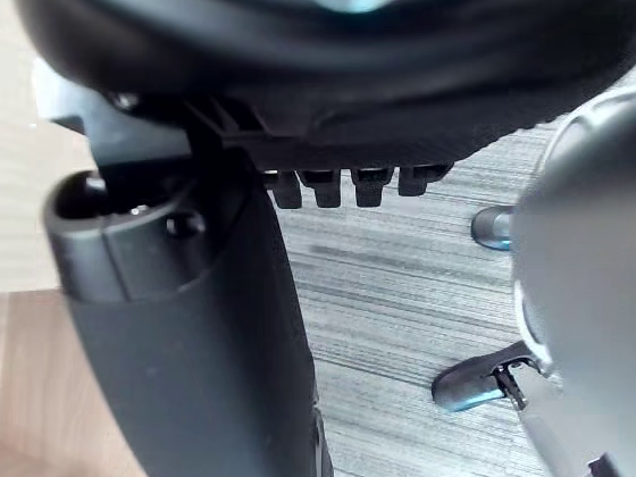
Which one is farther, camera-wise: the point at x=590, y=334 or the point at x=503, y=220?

point at x=503, y=220

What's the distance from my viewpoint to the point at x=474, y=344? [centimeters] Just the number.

53.5

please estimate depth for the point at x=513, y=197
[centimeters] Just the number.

53.2

